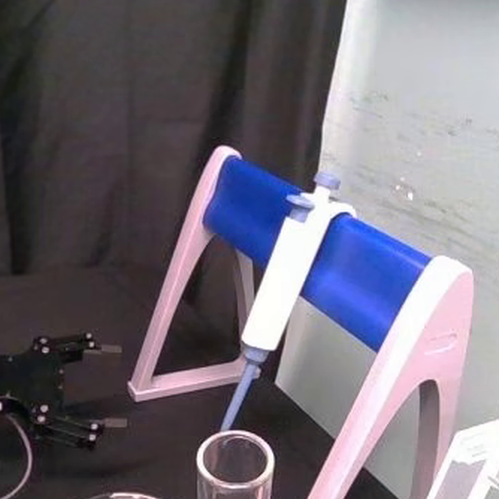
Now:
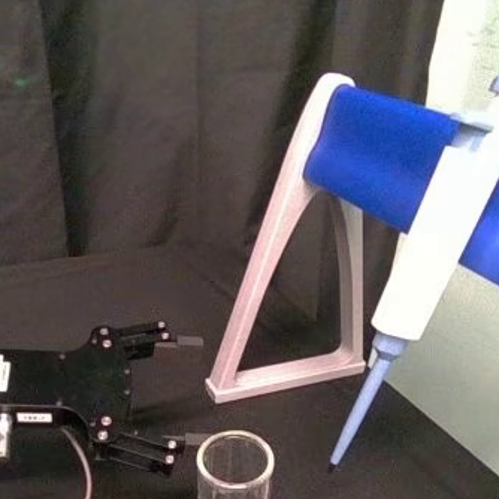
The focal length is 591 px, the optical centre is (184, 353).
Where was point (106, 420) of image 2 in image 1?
[44, 408]
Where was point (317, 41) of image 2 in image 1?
[231, 99]
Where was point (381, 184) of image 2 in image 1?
[255, 235]
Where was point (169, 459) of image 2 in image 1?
[92, 437]
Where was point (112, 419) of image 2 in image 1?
[49, 407]
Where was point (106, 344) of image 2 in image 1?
[45, 350]
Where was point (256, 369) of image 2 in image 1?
[170, 374]
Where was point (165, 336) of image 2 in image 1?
[91, 345]
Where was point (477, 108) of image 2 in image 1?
[360, 161]
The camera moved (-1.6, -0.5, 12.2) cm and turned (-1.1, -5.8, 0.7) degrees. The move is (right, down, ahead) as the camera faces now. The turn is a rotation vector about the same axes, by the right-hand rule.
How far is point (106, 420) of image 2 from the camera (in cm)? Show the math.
Match in image 1: (44, 408)
Lens distortion: small
Corrected for the turn = (44, 408) rotated by (1.1, 5.8, -0.7) degrees = (107, 397)
Parallax in y = 397 − 420 = -23 px
Pixels from centre = 397 − 353 = 44 px
Depth = (focal length × move down − pixels from centre × move ahead) ÷ parallax = (591 × (-0.5) − 44 × 12.2) ÷ (-23) = (-295.5 − 536.8) ÷ (-23) = -832.3 ÷ (-23) = 36.2 cm
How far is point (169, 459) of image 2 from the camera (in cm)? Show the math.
Match in image 1: (92, 437)
Lens distortion: small
Corrected for the turn = (92, 437) rotated by (1.1, 5.8, -0.7) degrees = (154, 425)
Parallax in y = 425 − 459 = -34 px
Pixels from centre = 425 − 353 = 72 px
Depth = (focal length × move down − pixels from centre × move ahead) ÷ parallax = (591 × (-0.5) − 72 × 12.2) ÷ (-34) = (-295.5 − 878.4) ÷ (-34) = -1173.9 ÷ (-34) = 34.5 cm
